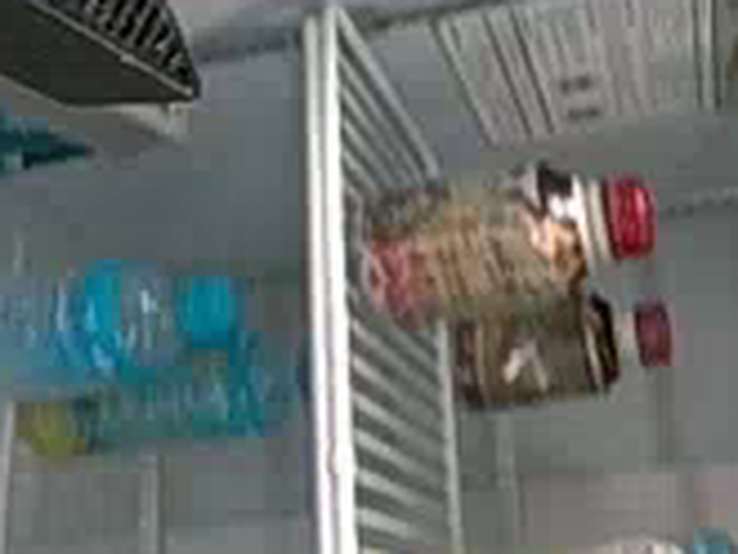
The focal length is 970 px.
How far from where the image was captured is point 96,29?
0.497ft

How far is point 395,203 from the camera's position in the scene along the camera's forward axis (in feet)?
1.44

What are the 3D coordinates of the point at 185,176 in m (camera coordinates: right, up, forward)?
(-0.111, 0.062, 0.651)

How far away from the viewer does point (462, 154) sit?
0.63 meters

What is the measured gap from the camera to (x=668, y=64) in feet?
1.77

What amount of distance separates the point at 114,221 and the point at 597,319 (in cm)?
34.5

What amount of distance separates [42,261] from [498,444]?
0.34 metres

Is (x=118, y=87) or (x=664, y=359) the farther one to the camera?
(x=664, y=359)

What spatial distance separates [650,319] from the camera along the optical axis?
0.54 metres

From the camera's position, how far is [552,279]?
41.8 centimetres

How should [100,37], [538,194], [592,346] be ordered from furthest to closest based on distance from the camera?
[592,346]
[538,194]
[100,37]

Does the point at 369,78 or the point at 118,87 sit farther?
the point at 369,78

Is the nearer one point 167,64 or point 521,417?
point 167,64

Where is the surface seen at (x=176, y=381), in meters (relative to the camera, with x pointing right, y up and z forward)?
(-0.113, -0.065, 0.617)

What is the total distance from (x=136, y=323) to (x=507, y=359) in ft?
0.67

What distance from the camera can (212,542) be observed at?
29.80 inches

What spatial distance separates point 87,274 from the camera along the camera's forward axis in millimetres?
493

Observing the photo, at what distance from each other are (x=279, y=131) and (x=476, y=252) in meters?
0.22

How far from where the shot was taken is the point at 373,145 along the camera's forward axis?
0.53 metres

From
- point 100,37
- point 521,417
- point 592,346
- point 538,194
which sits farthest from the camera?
point 521,417

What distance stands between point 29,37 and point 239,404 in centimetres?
47.0

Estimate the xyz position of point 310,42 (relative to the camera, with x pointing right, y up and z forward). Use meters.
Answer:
(-0.024, 0.106, 0.463)

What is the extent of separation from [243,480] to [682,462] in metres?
0.33
